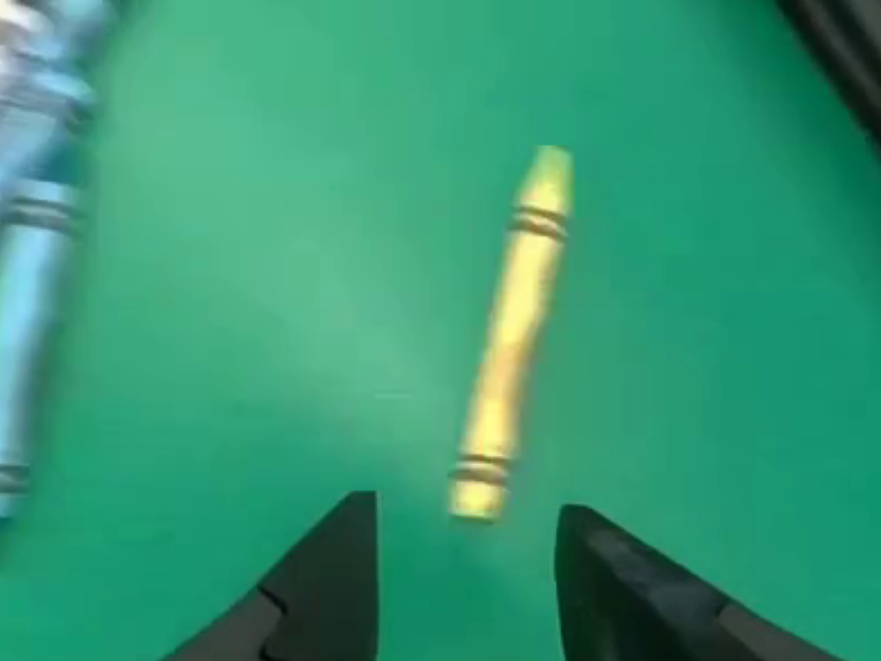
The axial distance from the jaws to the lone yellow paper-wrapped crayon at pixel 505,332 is 6.0cm.
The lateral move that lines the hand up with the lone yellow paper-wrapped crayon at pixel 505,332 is 1.2cm right.
